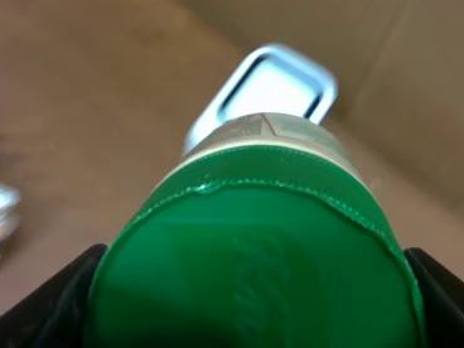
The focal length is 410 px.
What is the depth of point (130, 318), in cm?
7.5
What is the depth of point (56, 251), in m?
0.331
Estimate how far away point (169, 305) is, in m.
0.074
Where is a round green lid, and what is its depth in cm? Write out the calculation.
Location: (252, 261)
Endpoints: (113, 245), (398, 247)
Apparent size = √((398 − 113)² + (247 − 245)²) = 285 px
Physical size ≈ 5.2 cm
Distance = focal length × physical size ÷ apparent size = 410 × 5.2 ÷ 285 = 7.5 cm
